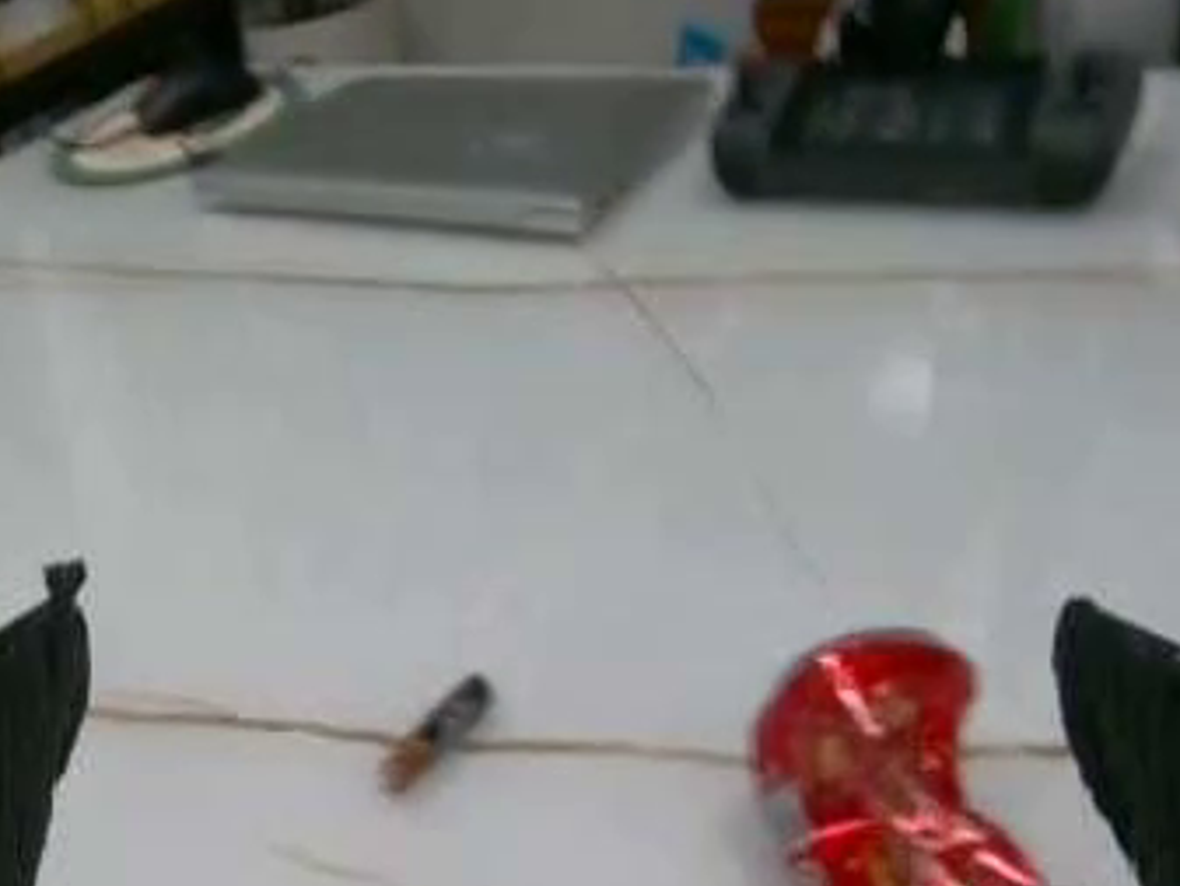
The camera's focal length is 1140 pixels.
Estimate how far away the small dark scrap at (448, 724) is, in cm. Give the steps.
Actual size ≈ 4.2 cm
Edges: (385, 782), (488, 688)
Apparent size = √((488 - 385)² + (782 - 688)²) = 139 px
Depth = focal length × actual size / apparent size = 1140 × 4.2 / 139 = 34.4 cm
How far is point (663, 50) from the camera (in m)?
2.546
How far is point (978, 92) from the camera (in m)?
0.590
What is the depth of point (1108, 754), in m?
0.112
